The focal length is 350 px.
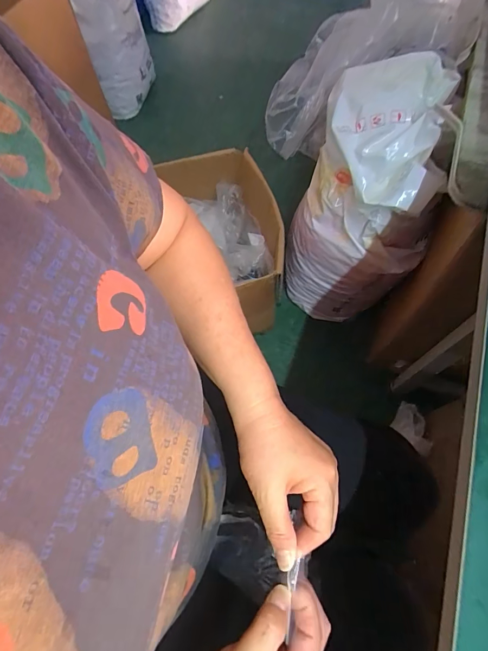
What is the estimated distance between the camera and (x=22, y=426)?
139mm

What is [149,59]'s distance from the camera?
1.722 meters

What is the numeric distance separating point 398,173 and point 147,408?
70.1 cm

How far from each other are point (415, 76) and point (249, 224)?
647 millimetres

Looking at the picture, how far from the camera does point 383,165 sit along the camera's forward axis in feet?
2.269

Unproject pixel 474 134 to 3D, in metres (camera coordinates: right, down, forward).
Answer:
(0.380, -0.314, 0.574)

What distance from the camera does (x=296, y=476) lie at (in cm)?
28.4

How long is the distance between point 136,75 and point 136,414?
209.3 centimetres

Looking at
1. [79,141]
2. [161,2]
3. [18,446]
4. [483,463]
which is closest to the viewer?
[18,446]

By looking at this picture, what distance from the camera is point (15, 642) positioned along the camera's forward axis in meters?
0.133

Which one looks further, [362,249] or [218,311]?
[362,249]

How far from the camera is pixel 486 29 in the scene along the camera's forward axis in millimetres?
715

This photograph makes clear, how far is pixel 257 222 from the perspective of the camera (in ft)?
4.010

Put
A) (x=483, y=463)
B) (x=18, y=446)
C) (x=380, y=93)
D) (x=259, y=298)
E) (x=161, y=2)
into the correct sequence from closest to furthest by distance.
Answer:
1. (x=18, y=446)
2. (x=483, y=463)
3. (x=380, y=93)
4. (x=259, y=298)
5. (x=161, y=2)

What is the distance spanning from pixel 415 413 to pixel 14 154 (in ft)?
3.501

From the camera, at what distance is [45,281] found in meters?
0.153

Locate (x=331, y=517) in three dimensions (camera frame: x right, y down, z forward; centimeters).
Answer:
(7.1, 15.5, 28.2)

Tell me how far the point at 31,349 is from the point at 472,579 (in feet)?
1.040

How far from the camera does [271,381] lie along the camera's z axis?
12.93 inches

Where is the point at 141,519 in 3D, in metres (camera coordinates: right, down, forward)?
(-0.056, 0.106, 0.191)

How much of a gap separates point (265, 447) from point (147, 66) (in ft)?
6.814

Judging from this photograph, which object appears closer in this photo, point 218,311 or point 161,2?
point 218,311

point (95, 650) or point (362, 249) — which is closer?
point (95, 650)
